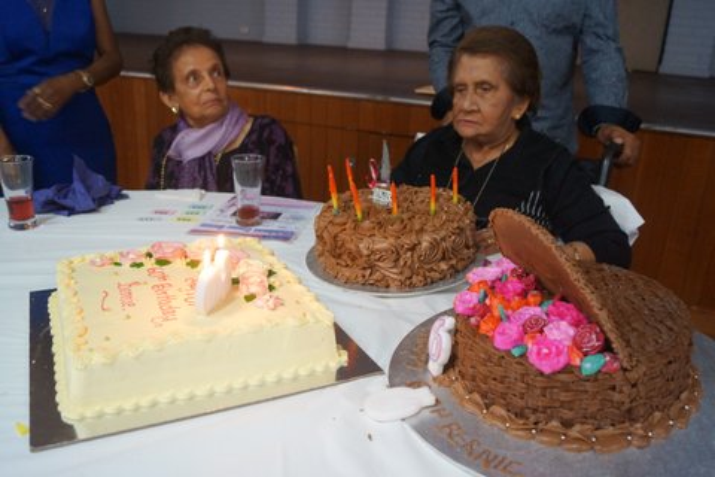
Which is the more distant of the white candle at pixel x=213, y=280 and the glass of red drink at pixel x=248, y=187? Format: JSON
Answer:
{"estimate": "glass of red drink"}
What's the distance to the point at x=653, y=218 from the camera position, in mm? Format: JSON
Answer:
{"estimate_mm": 2617}
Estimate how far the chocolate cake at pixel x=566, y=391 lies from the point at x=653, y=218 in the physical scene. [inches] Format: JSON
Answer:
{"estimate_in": 61.6}
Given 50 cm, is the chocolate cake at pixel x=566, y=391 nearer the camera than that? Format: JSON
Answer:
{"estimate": false}
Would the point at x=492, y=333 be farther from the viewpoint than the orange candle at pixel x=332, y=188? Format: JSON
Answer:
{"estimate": false}
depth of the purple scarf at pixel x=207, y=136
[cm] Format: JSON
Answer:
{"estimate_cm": 210.2}
